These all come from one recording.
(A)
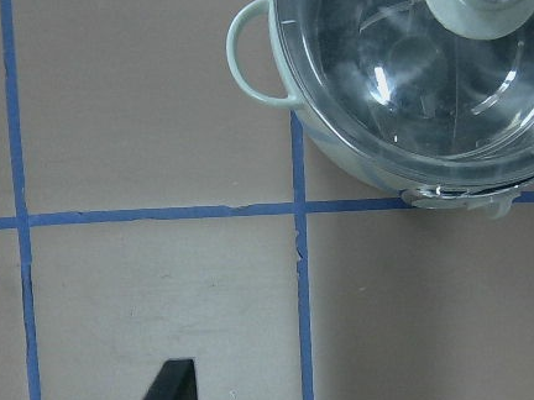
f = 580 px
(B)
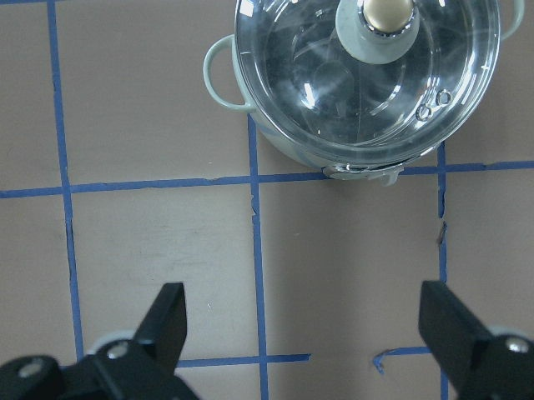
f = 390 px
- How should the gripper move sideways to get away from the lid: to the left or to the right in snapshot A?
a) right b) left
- b) left
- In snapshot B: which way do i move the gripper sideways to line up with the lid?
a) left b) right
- b) right
